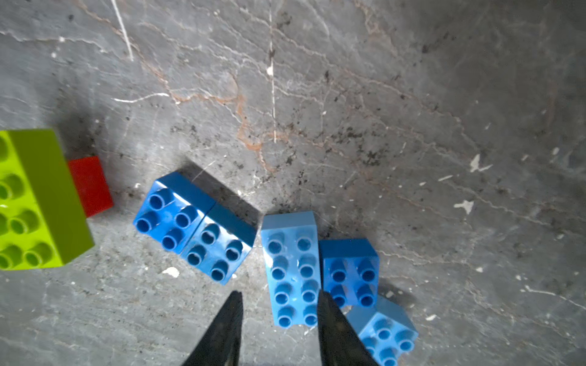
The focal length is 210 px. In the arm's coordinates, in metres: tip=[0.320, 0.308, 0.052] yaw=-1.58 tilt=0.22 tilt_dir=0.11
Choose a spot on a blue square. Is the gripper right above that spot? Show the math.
Blue square: at (350, 272)
Going straight down, the gripper lands at: (285, 269)
Error right in the image ≈ 0.037 m
Error up in the image ≈ -0.001 m
Image right, in the arm's axes = (cos(yaw), sin(yaw)) = (cos(-1.58), sin(-1.58)) = (-0.009, -1.000)
Image up, in the arm's axes = (-sin(yaw), cos(yaw)) = (1.000, -0.009)
Move = error right × image right + error up × image up = 0.037 × (-0.009, -1.000) + (-0.001) × (1.000, -0.009) = (-0.001, -0.037) m
Goal = tip + move = (0.320, 0.308) + (-0.001, -0.037) = (0.319, 0.271) m
Distance to move = √((-0.001)² + (-0.037)²) = 0.037 m
Lined up (within 0.02 m)? 0.037 ≥ 0.02, so no
